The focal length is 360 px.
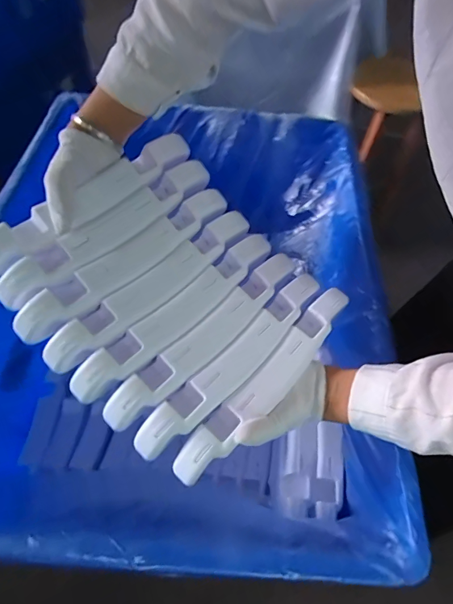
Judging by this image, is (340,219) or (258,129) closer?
(340,219)

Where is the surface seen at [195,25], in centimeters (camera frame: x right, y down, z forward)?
(-2.8, -25.1, 33.0)

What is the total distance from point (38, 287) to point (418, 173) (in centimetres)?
128.4

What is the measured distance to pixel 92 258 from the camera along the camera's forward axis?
35.9 centimetres

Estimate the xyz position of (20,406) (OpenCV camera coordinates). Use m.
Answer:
(-0.344, 0.174, 0.604)

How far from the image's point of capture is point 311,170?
69.2cm

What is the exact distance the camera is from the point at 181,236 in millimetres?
393

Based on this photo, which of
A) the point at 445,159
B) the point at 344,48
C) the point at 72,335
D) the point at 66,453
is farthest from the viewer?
the point at 344,48

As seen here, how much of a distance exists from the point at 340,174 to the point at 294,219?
0.120 metres

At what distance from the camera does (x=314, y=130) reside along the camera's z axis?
2.296ft

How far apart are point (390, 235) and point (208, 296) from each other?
3.543 ft

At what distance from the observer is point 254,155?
2.428 feet

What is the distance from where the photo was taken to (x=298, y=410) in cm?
35.9

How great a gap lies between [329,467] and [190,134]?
631 millimetres

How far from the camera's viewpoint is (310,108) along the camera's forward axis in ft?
4.000

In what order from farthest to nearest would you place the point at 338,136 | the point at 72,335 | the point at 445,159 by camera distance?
the point at 338,136 → the point at 72,335 → the point at 445,159

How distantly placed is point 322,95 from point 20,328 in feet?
4.002

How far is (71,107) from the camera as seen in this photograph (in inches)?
28.55

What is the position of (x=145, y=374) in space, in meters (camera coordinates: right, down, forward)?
(-0.082, 0.073, 0.367)

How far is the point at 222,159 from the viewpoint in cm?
74.0

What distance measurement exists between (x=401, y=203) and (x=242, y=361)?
44.85 inches

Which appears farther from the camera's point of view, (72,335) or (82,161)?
(82,161)

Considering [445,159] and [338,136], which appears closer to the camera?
[445,159]
